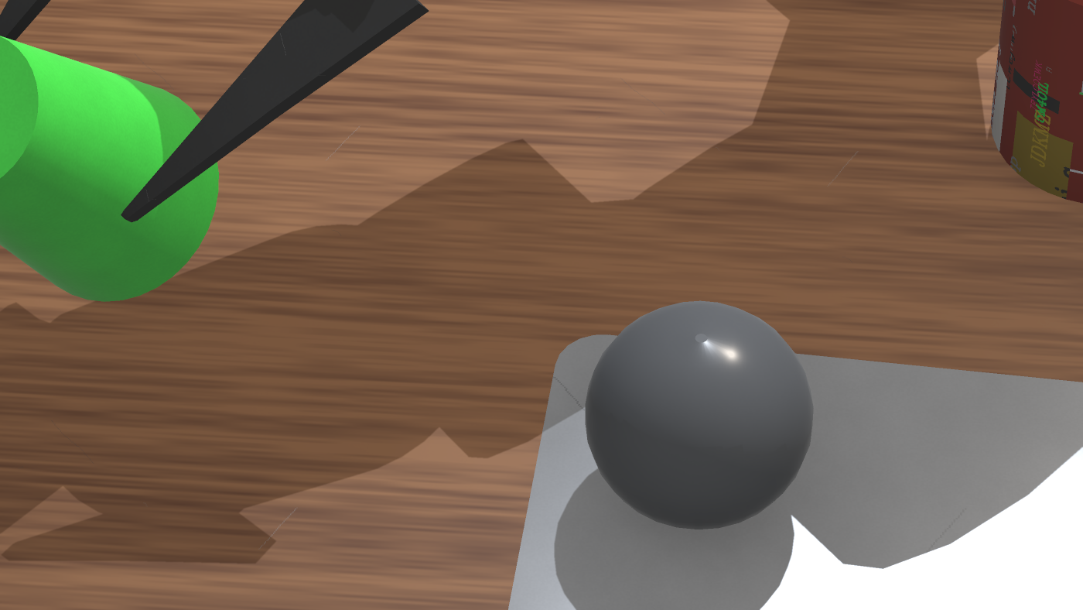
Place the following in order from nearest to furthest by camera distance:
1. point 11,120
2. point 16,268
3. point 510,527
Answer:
point 11,120 → point 510,527 → point 16,268

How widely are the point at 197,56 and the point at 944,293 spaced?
0.868 ft

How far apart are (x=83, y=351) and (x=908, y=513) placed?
0.851ft

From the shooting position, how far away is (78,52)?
50.06 inches

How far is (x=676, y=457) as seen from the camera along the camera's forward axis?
108.4 centimetres

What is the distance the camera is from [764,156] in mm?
1234

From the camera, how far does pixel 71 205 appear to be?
1.085 metres

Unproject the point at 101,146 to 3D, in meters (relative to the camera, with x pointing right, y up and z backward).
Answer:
(-0.125, 0.045, -1.086)

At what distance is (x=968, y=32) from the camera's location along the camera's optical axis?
1.273 metres

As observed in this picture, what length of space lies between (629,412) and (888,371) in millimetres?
116

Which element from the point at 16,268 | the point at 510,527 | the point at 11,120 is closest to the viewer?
the point at 11,120

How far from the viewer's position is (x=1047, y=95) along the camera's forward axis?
118.6 centimetres

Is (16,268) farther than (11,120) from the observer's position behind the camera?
Yes

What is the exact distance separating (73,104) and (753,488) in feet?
0.728

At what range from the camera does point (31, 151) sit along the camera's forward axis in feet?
3.474

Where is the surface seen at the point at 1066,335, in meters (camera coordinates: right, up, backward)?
(0.162, -0.009, -1.180)

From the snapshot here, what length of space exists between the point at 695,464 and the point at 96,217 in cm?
18.6

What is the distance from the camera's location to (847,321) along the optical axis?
3.887ft

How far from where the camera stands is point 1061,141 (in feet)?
3.920

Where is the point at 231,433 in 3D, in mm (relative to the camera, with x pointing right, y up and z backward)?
(-94, -39, -1156)

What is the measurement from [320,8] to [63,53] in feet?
0.695

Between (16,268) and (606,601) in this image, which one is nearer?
(606,601)
